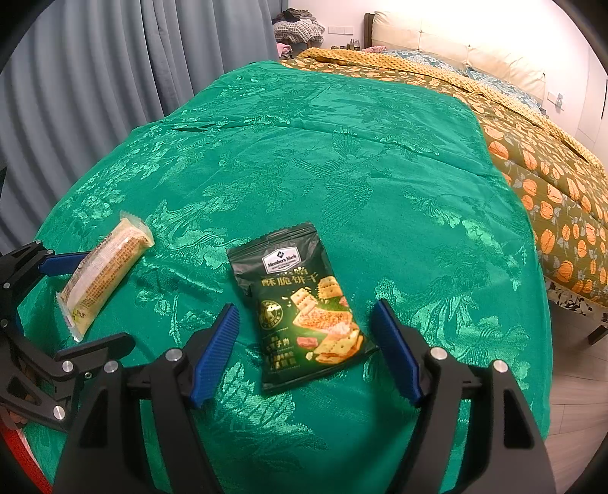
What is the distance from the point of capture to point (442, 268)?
13.0cm

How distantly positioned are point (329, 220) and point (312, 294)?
6.8 cm

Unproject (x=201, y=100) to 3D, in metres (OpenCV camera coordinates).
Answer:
(-0.247, -0.362, 0.438)

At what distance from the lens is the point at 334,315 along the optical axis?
0.329 feet

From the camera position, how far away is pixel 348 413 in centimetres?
8.4

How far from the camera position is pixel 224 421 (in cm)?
8.2

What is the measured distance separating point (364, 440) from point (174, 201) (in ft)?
0.73

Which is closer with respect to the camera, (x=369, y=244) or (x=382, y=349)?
(x=382, y=349)

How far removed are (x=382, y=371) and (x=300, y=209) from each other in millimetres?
122

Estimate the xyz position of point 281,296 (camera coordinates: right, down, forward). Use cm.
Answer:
(-1.1, 2.2, 10.9)

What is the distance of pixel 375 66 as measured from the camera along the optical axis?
2.378 feet

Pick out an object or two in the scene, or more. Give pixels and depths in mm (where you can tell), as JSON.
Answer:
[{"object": "dark green cracker bag", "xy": [300, 304], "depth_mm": 105}, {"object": "wrapper", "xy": [102, 274]}, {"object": "orange patterned quilt", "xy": [539, 167]}]

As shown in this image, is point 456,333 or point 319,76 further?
point 319,76

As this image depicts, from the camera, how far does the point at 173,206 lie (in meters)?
0.18

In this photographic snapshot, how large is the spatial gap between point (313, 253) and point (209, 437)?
0.11 m

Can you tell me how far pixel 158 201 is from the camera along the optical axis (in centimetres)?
19.0

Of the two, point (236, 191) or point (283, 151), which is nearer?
point (236, 191)

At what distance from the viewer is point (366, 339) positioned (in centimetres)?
10.1
